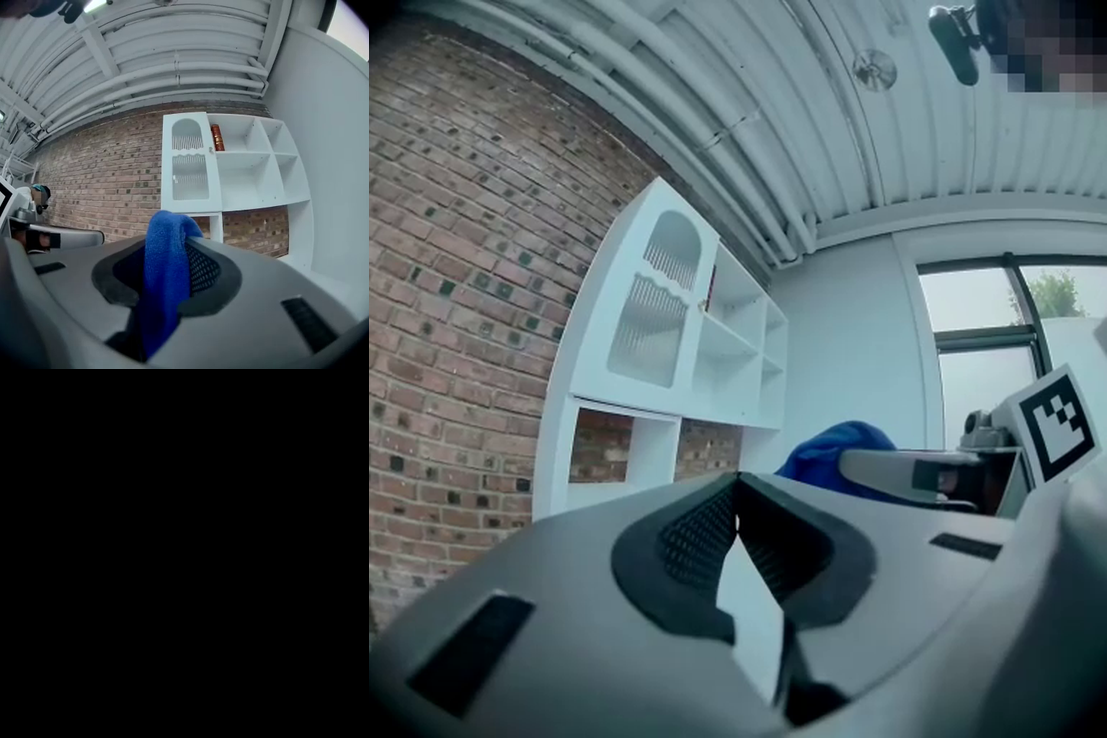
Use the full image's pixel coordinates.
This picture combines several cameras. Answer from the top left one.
**Can you tell me which is farther away, the point at (201, 169) or the point at (209, 254)?**
point at (201, 169)

**Find the distance between the point at (92, 214) and the camera. Give it in mm. Roughly is fine. Number only.**
815

**If I'm looking through this camera, how far away is the point at (262, 242)? Give it in mm. Roughly is fine. Number only.**
737

**i need the depth for the point at (205, 232)
Give it in mm. Roughly is fine. Number only.**
779

